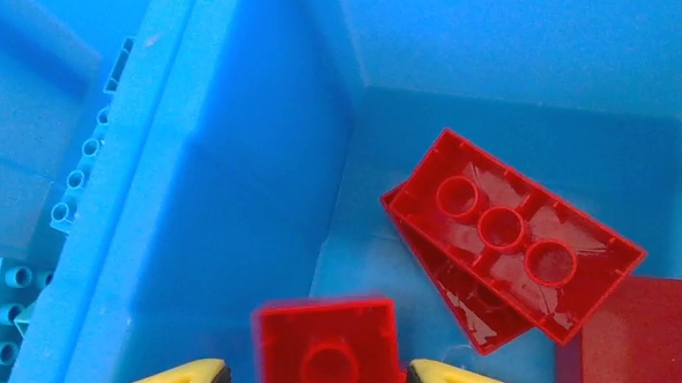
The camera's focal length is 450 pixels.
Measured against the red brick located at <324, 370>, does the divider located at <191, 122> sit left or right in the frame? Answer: left
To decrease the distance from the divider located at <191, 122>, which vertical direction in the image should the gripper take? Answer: up
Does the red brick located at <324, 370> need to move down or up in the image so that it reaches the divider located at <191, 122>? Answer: up
